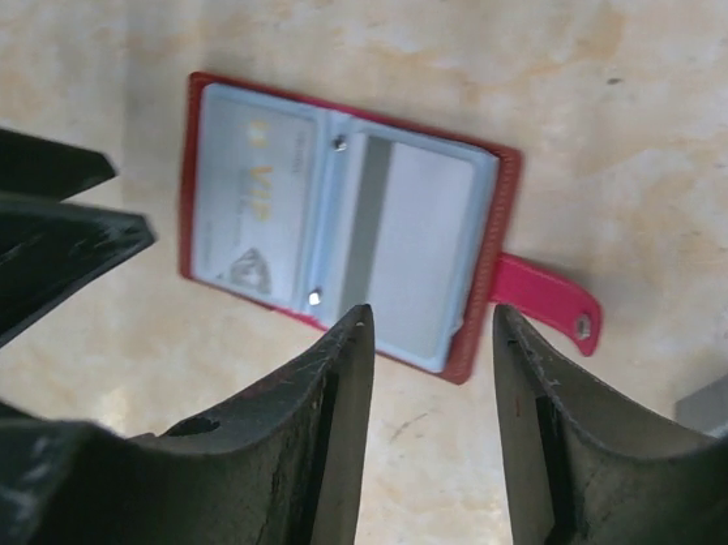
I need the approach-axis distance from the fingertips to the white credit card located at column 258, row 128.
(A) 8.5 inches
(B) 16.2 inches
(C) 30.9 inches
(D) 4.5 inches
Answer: D
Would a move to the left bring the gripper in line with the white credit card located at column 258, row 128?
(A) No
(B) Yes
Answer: B
